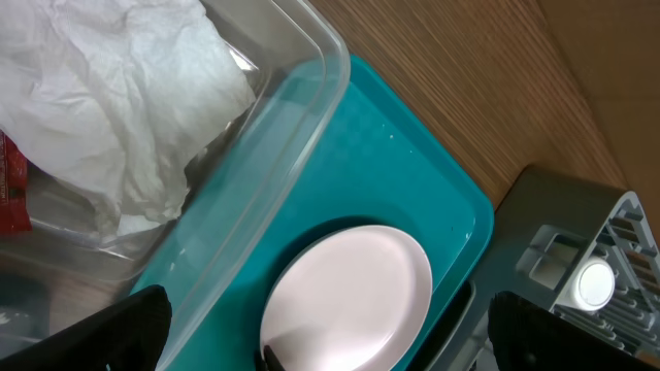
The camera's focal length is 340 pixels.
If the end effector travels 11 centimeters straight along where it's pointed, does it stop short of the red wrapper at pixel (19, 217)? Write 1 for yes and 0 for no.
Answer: 0
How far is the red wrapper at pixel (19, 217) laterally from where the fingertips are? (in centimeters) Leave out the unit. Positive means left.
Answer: +14.8
